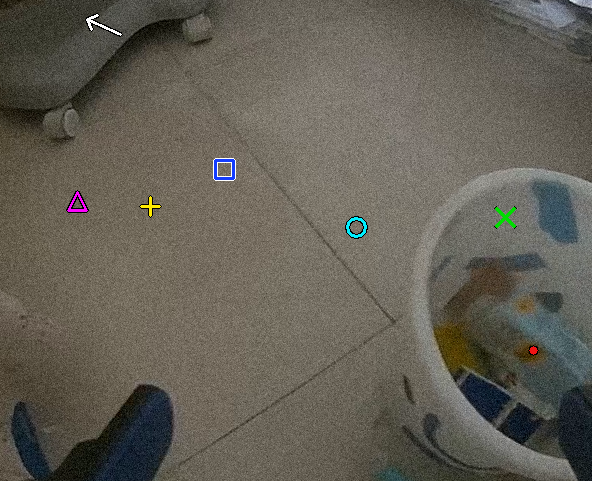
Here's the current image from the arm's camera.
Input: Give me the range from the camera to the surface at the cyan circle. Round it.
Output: About 62cm
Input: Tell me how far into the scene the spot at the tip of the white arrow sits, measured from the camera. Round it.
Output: About 80cm
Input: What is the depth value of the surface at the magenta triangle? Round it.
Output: About 69cm
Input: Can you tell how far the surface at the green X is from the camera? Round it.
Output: About 29cm
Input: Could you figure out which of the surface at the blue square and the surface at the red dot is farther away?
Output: The surface at the blue square
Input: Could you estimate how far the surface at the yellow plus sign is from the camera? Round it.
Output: About 67cm
